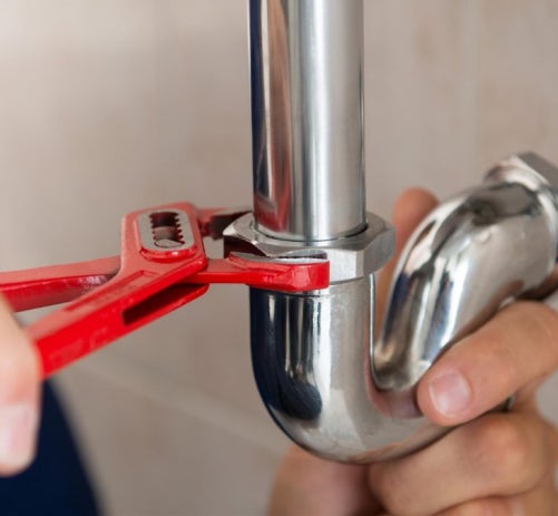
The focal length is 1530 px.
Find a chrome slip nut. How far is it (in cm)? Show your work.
Pixel: (336, 251)
Edges: (225, 240), (392, 253)
Apparent span = sqrt((392 - 225)^2 + (253 - 240)^2) = 168 px
Real span ≈ 4.8 cm
Distance from the camera = focal length * real span / apparent span = 1530 * 4.8 / 168 = 43.7 cm
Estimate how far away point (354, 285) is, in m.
0.441
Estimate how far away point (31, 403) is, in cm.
36.3
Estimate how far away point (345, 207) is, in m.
0.441
